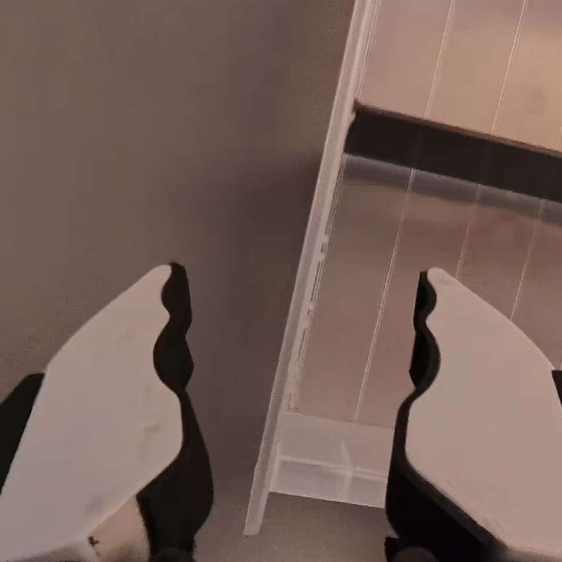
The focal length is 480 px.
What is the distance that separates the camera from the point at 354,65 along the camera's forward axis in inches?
5.67

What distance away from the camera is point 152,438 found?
0.251ft

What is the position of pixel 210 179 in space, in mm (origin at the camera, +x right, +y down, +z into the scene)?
(-33, -47, 230)

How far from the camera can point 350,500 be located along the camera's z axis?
0.182 m

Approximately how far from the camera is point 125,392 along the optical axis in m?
0.086

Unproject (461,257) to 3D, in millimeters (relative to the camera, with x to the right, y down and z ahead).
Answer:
(92, -12, 237)

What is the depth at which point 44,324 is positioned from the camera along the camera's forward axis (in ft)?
0.765

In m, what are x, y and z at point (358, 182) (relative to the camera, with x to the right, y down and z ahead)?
(0.038, -0.047, 0.233)

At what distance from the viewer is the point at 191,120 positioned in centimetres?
22.8

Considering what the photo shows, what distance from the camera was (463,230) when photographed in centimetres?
23.6

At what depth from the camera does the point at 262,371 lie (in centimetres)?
24.0

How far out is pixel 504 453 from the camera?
71 mm

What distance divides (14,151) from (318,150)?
0.455 ft
